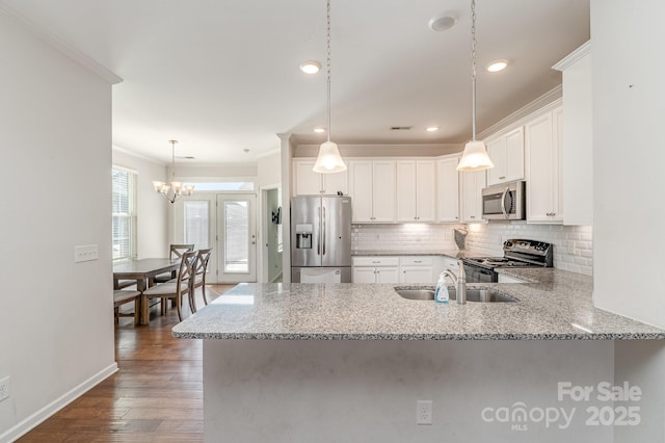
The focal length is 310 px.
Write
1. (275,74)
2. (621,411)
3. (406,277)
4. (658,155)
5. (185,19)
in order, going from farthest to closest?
(406,277)
(275,74)
(185,19)
(621,411)
(658,155)

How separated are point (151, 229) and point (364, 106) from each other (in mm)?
4866

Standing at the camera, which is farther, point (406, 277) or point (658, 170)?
point (406, 277)

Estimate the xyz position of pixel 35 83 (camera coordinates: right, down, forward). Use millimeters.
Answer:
(-1971, -915, 2072)

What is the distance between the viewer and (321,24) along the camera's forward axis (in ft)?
6.66

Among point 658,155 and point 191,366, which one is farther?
point 191,366

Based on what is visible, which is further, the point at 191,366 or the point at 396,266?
the point at 396,266

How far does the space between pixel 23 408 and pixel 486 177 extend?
4.52m

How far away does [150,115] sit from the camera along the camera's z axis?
3.72 meters

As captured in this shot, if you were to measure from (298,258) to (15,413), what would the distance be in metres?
2.90

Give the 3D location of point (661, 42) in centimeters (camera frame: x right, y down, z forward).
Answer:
(130, -71, 123)

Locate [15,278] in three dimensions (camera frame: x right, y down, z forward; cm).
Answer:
(-197, 35, 194)

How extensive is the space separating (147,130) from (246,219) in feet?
9.13

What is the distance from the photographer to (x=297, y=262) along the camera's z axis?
4309mm

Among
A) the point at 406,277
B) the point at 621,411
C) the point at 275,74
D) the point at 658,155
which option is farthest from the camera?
the point at 406,277

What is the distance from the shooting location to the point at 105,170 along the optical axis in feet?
8.70

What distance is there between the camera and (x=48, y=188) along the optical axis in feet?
7.02

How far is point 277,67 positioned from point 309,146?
7.98 feet

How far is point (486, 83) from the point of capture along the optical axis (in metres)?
2.92

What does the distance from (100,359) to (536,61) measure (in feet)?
14.3

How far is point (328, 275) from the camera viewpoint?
14.1 ft

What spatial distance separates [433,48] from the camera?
7.63 feet

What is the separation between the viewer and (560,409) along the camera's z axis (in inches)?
60.9
